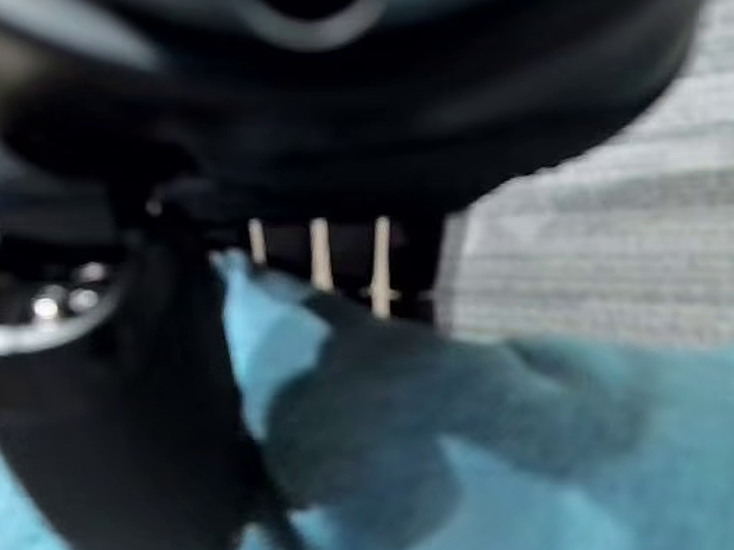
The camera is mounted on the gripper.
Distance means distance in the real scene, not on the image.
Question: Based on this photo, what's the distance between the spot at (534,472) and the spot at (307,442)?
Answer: 5.0cm

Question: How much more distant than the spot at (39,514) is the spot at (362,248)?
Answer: 5.4cm

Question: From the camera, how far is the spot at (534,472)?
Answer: 9.1cm

